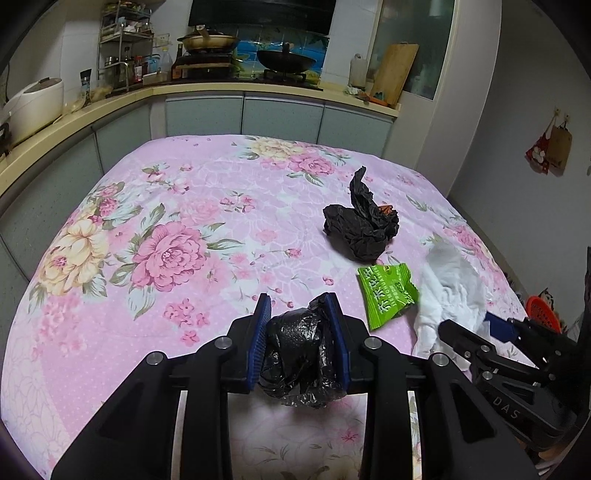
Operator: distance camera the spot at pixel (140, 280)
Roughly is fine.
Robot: 16 centimetres
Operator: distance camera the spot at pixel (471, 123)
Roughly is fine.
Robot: 71 centimetres
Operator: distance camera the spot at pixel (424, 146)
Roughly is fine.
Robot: 79 centimetres
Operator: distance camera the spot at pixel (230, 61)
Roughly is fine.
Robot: 78 centimetres
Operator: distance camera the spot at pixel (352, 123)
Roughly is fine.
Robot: 96 centimetres
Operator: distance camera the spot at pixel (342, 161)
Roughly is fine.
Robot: 40 centimetres
